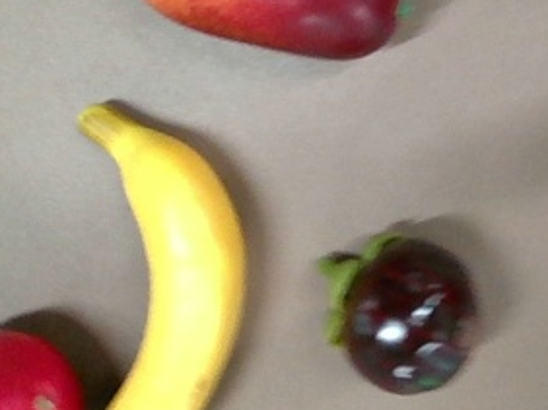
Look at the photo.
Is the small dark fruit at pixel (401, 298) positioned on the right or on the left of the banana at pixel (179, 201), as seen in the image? Right
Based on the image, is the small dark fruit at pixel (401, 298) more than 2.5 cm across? Yes
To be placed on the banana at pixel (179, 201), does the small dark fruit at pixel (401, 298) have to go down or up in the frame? Up
